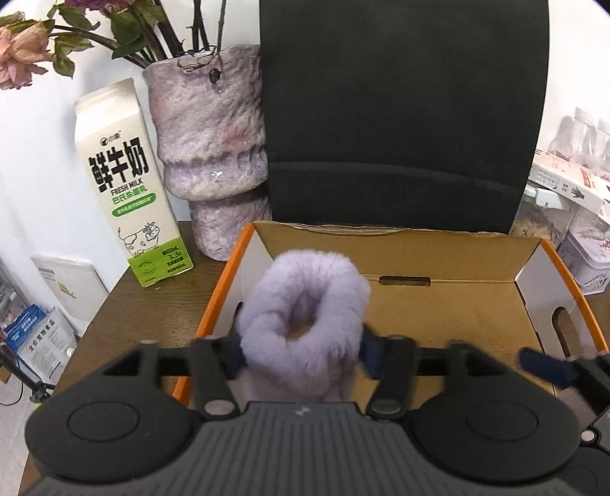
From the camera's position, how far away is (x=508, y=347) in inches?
8.72

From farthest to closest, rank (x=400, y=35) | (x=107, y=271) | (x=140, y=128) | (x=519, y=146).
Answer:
(x=107, y=271) → (x=140, y=128) → (x=519, y=146) → (x=400, y=35)

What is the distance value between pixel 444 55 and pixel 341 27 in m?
0.084

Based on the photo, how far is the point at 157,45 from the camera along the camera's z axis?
18.1 centimetres

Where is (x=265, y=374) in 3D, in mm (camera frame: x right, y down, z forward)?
(-13, 42, 94)

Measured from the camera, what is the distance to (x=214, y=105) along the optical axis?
216mm

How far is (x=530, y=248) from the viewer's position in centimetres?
24.7

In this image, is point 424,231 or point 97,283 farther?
point 97,283

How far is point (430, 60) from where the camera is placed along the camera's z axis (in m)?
0.171

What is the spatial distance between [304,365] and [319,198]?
197 mm

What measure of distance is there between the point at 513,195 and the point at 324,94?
0.202m

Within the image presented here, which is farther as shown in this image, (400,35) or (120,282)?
(120,282)

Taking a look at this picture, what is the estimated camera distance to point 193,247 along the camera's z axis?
36.7cm

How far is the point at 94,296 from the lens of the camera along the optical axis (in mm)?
693

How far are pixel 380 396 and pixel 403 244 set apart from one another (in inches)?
8.93

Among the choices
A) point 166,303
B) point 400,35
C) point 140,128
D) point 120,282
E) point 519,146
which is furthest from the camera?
point 120,282

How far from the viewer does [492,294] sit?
273 mm

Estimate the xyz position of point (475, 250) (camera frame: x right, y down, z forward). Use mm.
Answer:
(181, -4, 261)

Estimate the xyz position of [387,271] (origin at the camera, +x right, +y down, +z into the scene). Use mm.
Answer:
(91, 19, 299)

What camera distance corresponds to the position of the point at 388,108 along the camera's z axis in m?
0.206

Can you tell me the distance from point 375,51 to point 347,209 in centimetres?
14.9

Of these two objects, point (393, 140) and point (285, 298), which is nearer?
point (285, 298)

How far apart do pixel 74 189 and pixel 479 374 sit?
69.1 cm
